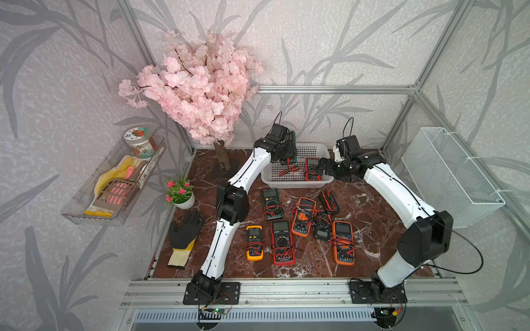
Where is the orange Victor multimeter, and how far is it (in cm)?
(305, 208), 91.6 cm
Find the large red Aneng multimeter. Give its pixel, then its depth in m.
(283, 251), 0.810 m
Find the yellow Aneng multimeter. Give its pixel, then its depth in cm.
(254, 244), 82.7 cm
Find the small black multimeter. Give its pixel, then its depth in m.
(323, 221), 0.888 m
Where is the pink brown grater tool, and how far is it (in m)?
(114, 196), 0.609 m
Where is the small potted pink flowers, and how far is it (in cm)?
(181, 194), 87.7 cm
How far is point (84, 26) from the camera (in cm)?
59.3
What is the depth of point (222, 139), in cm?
88.2
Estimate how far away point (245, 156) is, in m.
1.203
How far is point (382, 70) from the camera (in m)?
0.918
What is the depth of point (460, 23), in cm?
74.3
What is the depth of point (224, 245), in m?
0.643
